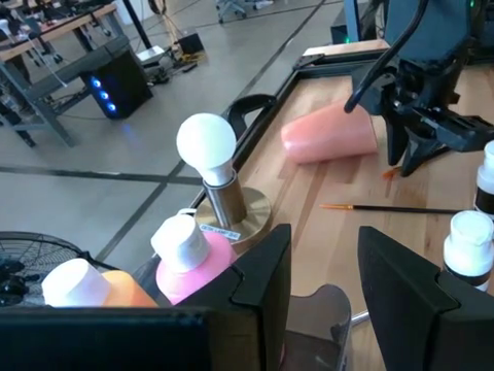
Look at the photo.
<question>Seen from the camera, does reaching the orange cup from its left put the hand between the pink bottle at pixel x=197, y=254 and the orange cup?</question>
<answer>Yes.</answer>
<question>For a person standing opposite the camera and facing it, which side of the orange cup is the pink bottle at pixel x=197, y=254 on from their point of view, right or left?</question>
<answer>Right.</answer>
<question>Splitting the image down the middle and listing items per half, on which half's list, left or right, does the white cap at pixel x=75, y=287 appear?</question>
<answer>Left.</answer>
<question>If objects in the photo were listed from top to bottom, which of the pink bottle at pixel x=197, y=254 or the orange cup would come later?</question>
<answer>The pink bottle.</answer>
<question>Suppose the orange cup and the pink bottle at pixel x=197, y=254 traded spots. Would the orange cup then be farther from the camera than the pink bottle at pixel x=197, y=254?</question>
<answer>No.</answer>
